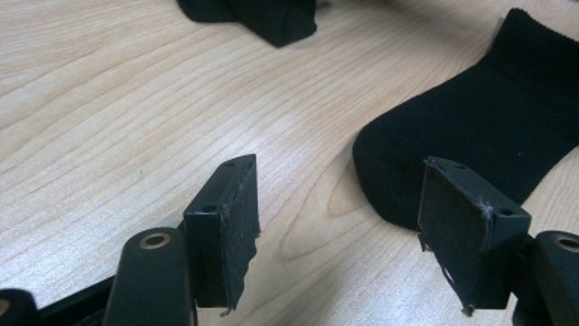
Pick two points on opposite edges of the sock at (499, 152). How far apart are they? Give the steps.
Physical size ≈ 8.2 cm
Edges: (443, 83), (530, 191)
Apparent size = sqrt((530 - 443)^2 + (191 - 83)^2) = 139 px
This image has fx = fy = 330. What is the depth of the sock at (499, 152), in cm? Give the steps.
Distance from the camera = focal length * physical size / apparent size = 330 * 8.2 / 139 = 19.5 cm
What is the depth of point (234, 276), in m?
0.08
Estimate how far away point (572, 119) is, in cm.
20.4
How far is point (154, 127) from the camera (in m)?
0.14
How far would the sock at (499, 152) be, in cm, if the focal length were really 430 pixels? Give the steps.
Distance from the camera = focal length * physical size / apparent size = 430 * 8.2 / 139 = 25.4 cm
